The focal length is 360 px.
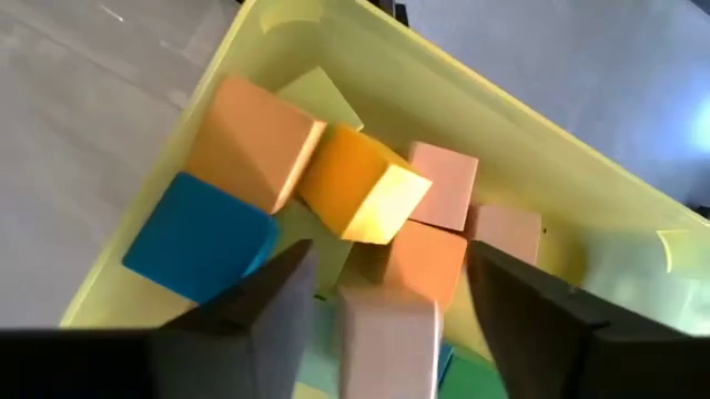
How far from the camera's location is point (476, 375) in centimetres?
14.6

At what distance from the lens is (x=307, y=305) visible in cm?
9.2

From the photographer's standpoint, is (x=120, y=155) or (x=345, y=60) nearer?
(x=345, y=60)

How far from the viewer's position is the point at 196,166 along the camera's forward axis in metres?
0.10

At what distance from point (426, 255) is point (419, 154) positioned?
0.122 ft

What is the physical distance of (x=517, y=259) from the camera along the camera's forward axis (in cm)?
8.9

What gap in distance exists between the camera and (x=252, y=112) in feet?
0.36

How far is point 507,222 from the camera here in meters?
0.15

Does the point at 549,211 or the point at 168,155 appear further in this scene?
the point at 549,211

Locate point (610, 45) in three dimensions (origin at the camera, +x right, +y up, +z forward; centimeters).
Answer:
(84.1, 50.6, 117.0)

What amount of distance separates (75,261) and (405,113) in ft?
0.48

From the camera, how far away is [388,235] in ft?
0.41

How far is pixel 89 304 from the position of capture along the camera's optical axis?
0.09 metres

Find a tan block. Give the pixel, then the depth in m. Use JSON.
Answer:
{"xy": [387, 339], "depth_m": 0.116}

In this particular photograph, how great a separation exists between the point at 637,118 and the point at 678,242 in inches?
53.34

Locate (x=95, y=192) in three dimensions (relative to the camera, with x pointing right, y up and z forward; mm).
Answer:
(-106, 4, 148)

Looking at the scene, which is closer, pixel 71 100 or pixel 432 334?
pixel 432 334

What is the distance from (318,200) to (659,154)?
4.934ft
